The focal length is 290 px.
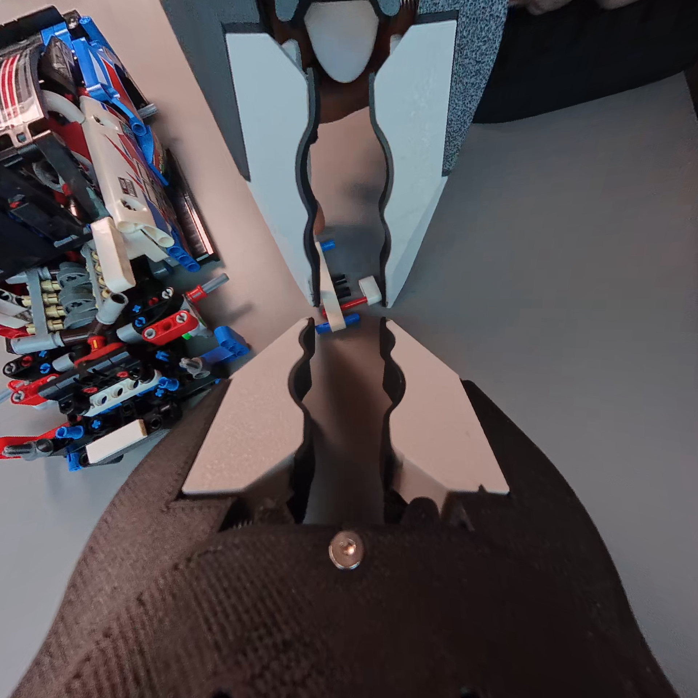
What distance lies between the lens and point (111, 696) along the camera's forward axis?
0.119ft

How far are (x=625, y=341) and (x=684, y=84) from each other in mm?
181

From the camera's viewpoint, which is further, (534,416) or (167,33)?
(167,33)

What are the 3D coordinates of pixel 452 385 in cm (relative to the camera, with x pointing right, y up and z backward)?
(3.3, -1.2, -9.2)

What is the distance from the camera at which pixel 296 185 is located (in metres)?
0.115

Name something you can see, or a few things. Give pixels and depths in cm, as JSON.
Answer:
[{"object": "beam", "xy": [329, 292], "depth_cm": 15.6}]

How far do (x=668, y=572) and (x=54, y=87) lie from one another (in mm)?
355

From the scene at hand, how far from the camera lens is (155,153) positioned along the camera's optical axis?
0.180 meters

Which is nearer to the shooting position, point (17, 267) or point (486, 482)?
point (486, 482)

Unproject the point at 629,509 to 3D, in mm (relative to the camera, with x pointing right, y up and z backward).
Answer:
(118, -67, -123)

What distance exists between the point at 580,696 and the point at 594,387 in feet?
0.446

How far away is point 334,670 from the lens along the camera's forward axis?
1.51 inches

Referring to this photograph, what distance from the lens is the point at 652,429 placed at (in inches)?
5.14

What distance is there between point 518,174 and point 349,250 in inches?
4.42

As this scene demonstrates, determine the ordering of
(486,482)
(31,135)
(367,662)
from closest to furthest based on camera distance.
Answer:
(367,662) → (486,482) → (31,135)

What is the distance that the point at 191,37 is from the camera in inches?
3.56

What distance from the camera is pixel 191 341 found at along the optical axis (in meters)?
0.165

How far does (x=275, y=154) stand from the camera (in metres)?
0.108
